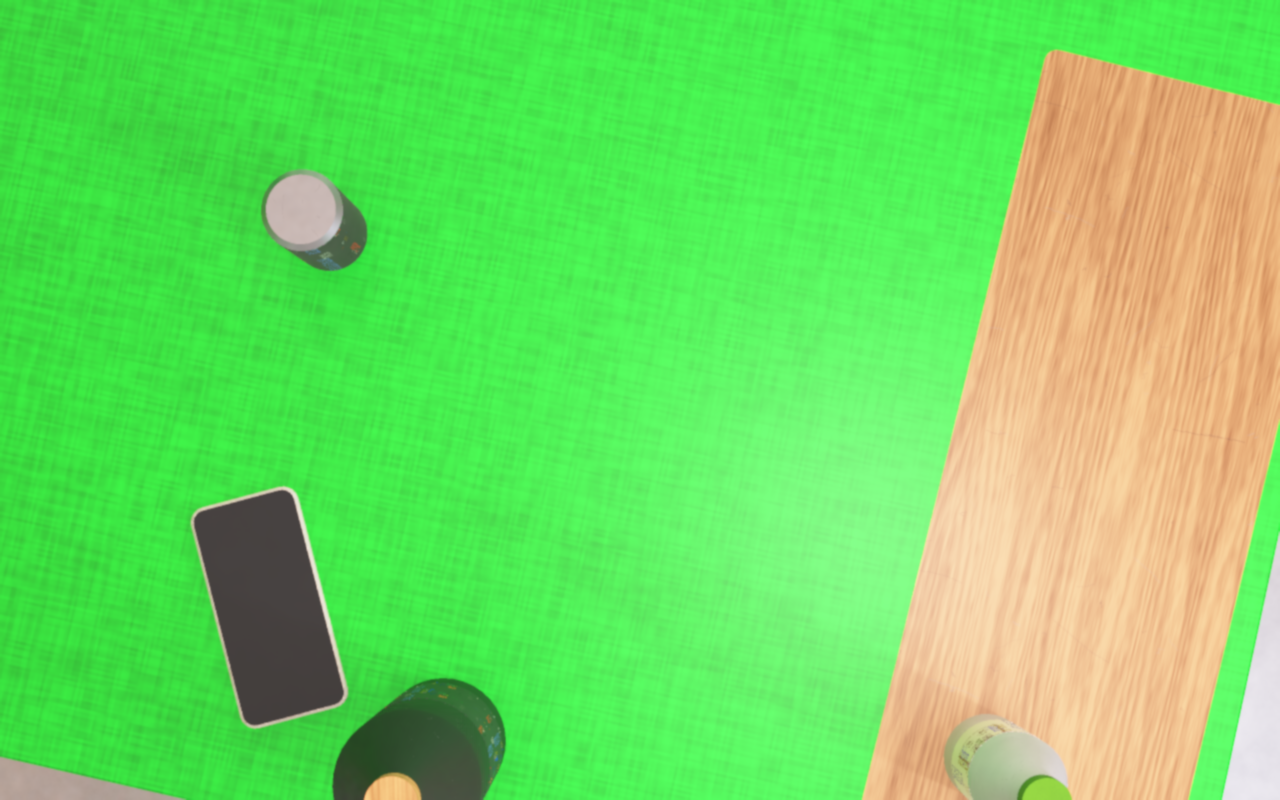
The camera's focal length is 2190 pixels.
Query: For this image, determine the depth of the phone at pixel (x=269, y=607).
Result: Approx. 1.5 meters.
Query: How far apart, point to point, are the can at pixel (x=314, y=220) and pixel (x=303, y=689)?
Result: Approx. 0.3 meters.
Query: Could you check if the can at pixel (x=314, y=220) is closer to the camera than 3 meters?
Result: Yes.
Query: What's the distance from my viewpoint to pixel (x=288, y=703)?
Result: Approx. 1.5 meters.
